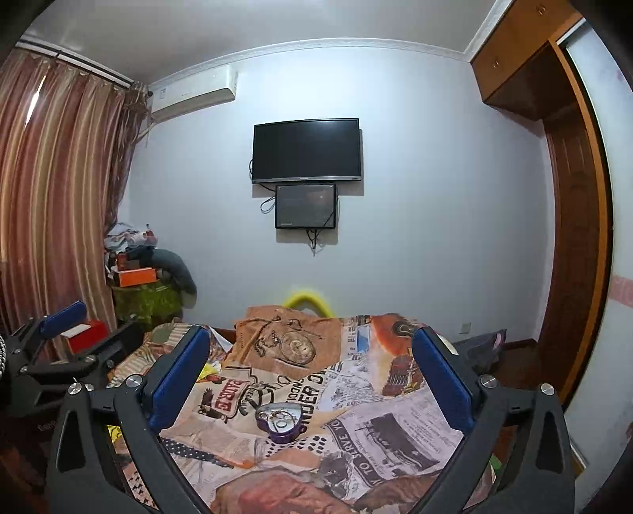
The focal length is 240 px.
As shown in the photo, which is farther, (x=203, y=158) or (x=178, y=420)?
(x=203, y=158)

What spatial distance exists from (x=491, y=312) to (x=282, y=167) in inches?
74.11

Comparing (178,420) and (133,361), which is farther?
(133,361)

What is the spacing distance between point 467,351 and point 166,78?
339.1cm

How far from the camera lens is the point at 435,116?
1360 mm

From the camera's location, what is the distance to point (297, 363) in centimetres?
74.7

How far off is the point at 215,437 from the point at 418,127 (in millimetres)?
1897

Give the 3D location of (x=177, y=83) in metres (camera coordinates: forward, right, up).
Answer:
(1.457, -1.129, 1.533)

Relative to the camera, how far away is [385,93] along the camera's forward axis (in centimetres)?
139.4

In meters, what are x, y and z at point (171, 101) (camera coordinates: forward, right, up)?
(1.489, -1.160, 1.355)

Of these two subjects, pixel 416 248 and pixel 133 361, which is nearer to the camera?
pixel 133 361

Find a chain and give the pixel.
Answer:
(279,416)

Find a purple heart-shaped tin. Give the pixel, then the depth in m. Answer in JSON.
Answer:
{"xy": [282, 437], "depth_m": 0.367}

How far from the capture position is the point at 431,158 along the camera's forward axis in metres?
1.415

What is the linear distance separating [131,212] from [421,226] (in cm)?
244.8

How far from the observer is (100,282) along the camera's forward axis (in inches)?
52.95

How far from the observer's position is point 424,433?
338 millimetres

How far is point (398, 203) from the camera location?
1495mm

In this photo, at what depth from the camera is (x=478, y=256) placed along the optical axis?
1442mm
